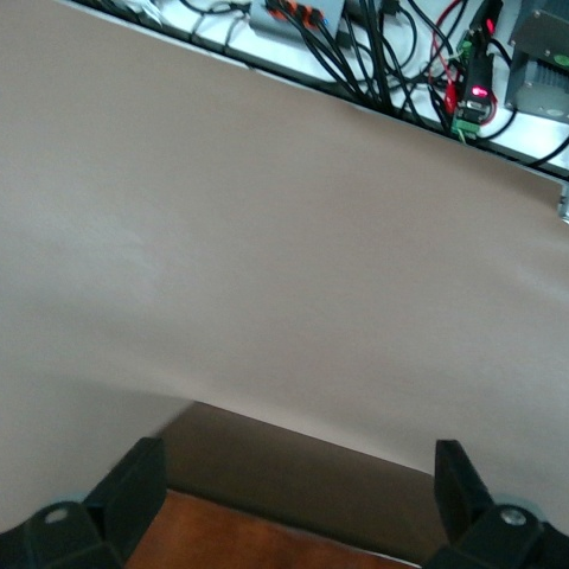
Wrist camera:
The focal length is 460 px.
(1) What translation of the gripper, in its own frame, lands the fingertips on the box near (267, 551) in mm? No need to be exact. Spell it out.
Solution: Left twenty-five millimetres, down ninety-seven millimetres and forward ninety millimetres.
